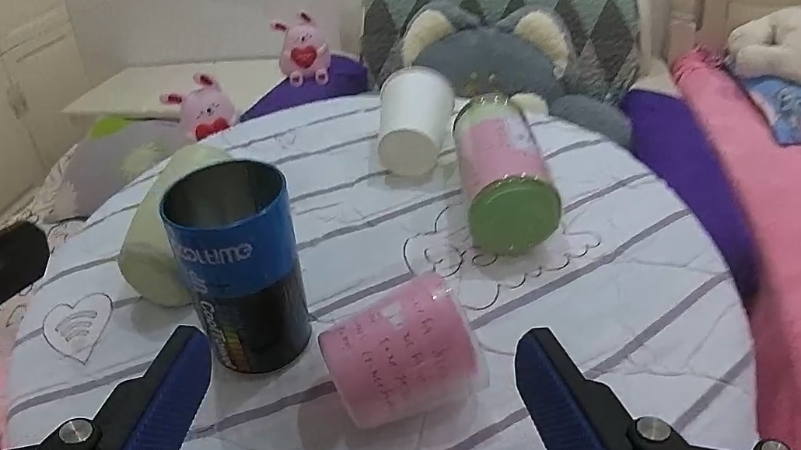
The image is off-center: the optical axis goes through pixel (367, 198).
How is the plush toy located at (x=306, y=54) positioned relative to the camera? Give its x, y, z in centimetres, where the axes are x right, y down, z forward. (-12.0, -33.4, 98.8)
